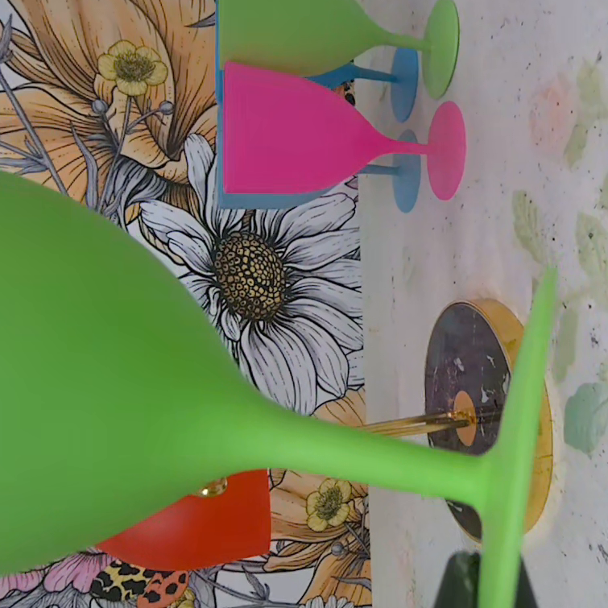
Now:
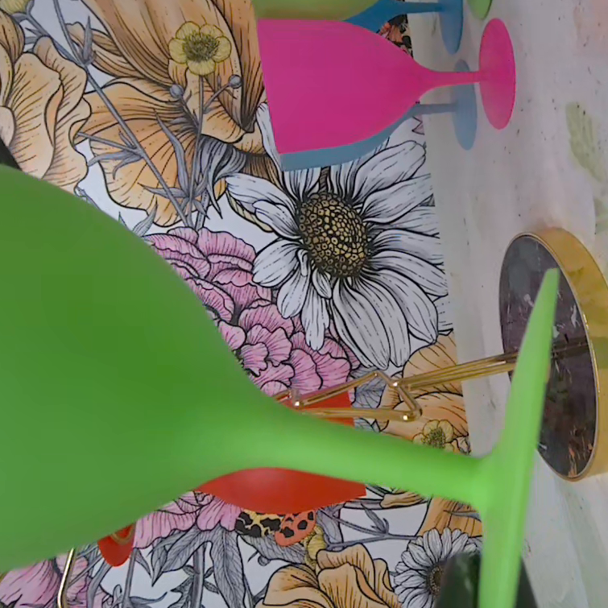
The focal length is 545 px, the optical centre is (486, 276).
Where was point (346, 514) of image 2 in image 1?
[224, 578]
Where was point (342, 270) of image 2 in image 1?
[255, 313]
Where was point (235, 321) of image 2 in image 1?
hidden
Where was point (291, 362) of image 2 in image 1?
hidden
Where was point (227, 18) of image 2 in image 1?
[168, 44]
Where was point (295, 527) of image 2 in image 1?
[162, 591]
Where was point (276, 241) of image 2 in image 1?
[187, 276]
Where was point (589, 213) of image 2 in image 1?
[527, 291]
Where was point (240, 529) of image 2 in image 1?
[96, 591]
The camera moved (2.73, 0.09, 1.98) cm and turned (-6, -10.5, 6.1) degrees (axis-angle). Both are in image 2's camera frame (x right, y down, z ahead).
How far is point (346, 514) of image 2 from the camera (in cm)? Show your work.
Same point in image 1: (224, 578)
Lens distortion: small, but non-square pixels can throw off triangulation
Depth ≈ 69.3 cm
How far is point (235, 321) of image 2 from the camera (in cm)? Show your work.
Same point in image 1: hidden, so can't triangulate
Depth ≈ 65.7 cm
